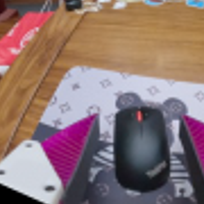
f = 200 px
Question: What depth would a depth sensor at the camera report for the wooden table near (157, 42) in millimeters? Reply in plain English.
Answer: Looks like 325 mm.

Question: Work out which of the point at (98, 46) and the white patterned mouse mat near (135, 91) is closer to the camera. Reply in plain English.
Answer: the white patterned mouse mat near (135, 91)

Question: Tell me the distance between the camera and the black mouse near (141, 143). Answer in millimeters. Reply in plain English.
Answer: Its depth is about 185 mm.

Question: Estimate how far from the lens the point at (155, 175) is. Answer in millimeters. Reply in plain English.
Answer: The depth is 174 mm.

